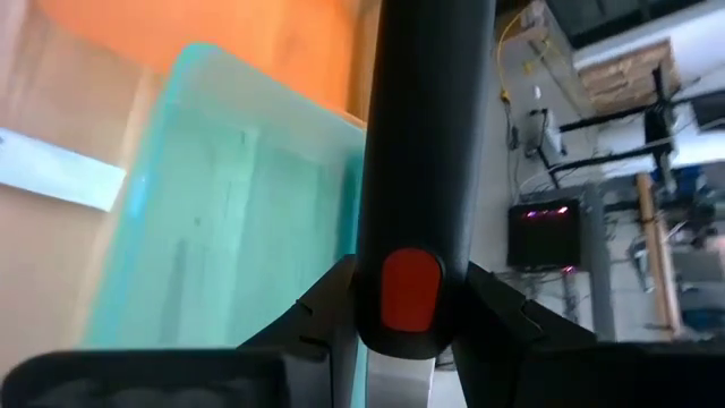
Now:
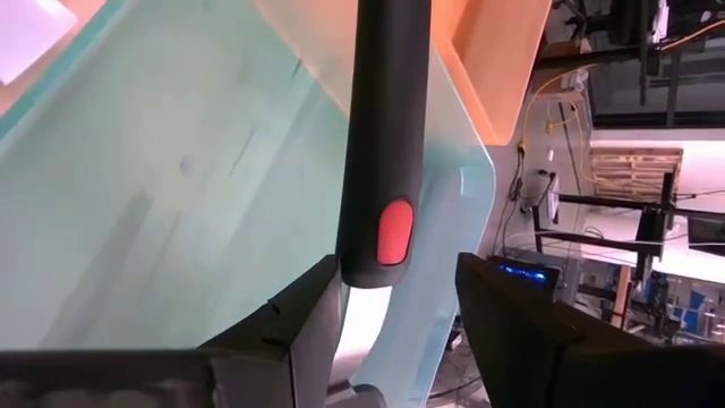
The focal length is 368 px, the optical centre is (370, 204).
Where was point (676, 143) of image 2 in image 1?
[661, 33]
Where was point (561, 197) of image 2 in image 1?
[561, 129]
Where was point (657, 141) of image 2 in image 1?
[641, 39]
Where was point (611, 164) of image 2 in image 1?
[604, 79]
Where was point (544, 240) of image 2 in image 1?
[558, 175]
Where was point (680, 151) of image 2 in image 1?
[666, 41]
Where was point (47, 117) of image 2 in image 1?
[123, 220]
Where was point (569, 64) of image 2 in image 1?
[518, 4]
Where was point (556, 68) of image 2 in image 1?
[510, 12]
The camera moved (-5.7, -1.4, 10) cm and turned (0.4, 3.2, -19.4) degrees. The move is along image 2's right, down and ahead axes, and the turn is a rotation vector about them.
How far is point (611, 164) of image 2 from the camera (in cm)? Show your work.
In image 1: (604, 79)
Lens distortion: small
With the camera's turn undone = (604, 79) rotated by (-0.4, -3.2, 19.4) degrees = (602, 164)
Parallax in x = 602 - 611 = -9 px, too small to triangulate
Depth: about 427.4 cm
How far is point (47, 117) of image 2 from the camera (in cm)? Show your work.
In image 1: (123, 220)
Lens distortion: small
With the camera's turn undone = (123, 220) rotated by (-0.4, -3.2, 19.4) degrees = (101, 133)
Parallax in x = 101 - 47 = 54 px
Pixels from centre = 101 - 370 = -269 px
Depth = (focal length * move right - pixels from centre * move ahead) / parallax = (368 * (-5.7) - (-269) * 10) / 54 = (-2097.6 - (-2690)) / 54 = 592.4 / 54 = 11.0 cm
